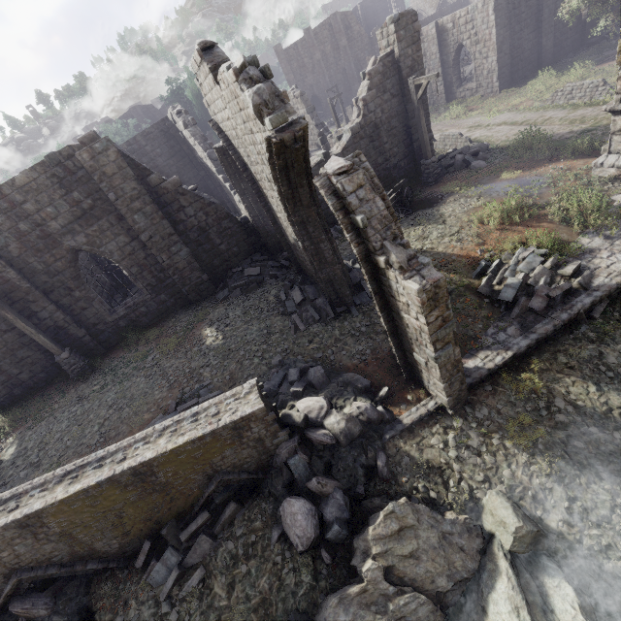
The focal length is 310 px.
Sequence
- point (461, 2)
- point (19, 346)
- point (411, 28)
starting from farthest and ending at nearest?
point (461, 2)
point (411, 28)
point (19, 346)

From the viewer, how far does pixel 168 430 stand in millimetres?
6539

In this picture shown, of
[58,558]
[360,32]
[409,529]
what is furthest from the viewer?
[360,32]

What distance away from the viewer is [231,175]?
12.7m

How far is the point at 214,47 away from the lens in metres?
7.66

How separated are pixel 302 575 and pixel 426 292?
19.5ft

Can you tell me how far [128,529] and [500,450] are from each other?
26.3ft

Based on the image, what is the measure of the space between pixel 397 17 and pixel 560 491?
18.0 m

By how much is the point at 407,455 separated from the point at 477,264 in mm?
6488

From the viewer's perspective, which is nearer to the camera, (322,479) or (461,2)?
(322,479)

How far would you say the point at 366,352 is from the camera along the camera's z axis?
29.4ft

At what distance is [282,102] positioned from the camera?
627 centimetres

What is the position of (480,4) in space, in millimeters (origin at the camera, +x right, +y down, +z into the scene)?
(11551, -20766, 21062)

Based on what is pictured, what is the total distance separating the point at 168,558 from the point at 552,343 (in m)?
10.1

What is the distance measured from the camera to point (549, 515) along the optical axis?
230 inches

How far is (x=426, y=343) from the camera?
607cm

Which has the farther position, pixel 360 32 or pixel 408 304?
pixel 360 32

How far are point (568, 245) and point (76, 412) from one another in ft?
55.5

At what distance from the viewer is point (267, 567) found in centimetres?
627

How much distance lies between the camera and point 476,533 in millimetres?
5641

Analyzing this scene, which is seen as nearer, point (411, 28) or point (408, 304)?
point (408, 304)

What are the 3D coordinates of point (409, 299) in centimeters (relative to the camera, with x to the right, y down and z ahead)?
(175, -20, 548)

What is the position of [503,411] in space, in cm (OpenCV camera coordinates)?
(440, 232, 709)
